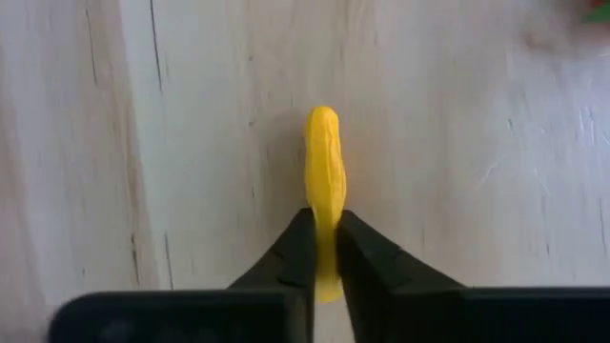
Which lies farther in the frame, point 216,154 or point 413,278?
point 216,154

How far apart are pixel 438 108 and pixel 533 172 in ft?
0.13

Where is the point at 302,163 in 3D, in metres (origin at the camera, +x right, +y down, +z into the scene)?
(0.000, -0.003, 0.104)

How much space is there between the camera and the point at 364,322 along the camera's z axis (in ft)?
0.24

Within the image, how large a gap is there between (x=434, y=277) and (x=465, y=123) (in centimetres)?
6.2

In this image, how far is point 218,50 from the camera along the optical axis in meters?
0.10

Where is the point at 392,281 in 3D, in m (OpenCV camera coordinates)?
(0.017, 0.022, 0.061)

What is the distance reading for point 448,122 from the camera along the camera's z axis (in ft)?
0.34

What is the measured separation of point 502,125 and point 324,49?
0.06m

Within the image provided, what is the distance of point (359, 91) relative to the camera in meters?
0.10

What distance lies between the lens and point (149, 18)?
102mm

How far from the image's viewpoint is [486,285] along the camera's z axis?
4.17 inches

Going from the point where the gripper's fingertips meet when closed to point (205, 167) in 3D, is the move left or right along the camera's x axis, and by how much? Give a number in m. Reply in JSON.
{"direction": "left", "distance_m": 0.044}

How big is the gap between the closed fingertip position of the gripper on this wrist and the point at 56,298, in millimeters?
102

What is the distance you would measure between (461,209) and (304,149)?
0.06 meters

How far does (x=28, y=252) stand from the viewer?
0.355 feet

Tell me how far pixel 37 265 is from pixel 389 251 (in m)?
0.12

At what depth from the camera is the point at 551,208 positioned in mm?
104

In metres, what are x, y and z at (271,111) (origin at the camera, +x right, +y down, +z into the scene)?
(-0.011, -0.020, 0.104)

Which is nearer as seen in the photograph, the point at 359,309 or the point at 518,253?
the point at 359,309

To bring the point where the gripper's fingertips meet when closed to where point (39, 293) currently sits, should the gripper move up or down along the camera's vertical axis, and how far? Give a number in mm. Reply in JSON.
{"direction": "down", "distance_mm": 25}

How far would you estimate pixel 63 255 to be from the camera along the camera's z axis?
0.11 metres

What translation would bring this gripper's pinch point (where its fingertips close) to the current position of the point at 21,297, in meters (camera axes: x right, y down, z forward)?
(-0.111, 0.027, 0.000)

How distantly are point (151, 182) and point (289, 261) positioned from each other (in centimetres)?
6.4
